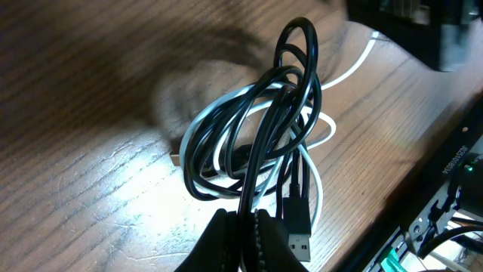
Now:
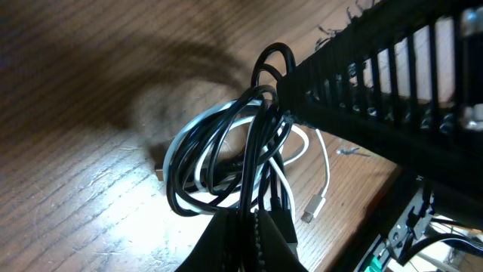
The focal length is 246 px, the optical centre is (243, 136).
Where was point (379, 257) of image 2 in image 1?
[397, 249]
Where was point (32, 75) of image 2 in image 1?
[57, 37]
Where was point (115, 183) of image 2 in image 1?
[137, 155]
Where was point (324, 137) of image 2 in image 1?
[349, 122]
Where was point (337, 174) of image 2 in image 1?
[360, 161]
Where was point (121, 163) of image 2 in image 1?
[143, 135]
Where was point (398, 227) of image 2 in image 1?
[419, 220]
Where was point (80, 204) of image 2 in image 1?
[102, 175]
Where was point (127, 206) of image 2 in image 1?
[148, 180]
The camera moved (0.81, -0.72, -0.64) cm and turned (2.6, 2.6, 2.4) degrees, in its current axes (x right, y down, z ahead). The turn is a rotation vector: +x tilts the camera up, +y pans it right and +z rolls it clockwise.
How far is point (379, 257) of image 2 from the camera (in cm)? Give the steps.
Same point in image 1: (397, 249)
Lens distortion: small
With the camera's turn undone = (397, 249) rotated by (-2.6, -2.6, -2.4) degrees = (390, 253)
Disparity in x = 390 - 379 = 11 px
Pixels from centre = 390 - 243 = 147 px
Depth = (focal length * move right - pixels from centre * move ahead) / disparity = (246 * 0.81 - 147 * (-0.64)) / 11 = (199.26 - (-94.08)) / 11 = 293.34 / 11 = 26.7 cm
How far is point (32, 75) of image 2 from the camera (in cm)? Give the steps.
Same point in image 1: (57, 37)
Lens distortion: small
With the camera's turn undone = (57, 37) rotated by (-2.6, -2.6, -2.4) degrees = (38, 55)
Disparity in y = 55 - 75 = -20 px
Pixels from centre = 55 - 136 = -81 px
Depth = (focal length * move down - pixels from centre * move ahead) / disparity = (246 * (-0.72) - (-81) * (-0.64)) / (-20) = (-177.12 - 51.84) / (-20) = -228.96 / (-20) = 11.4 cm
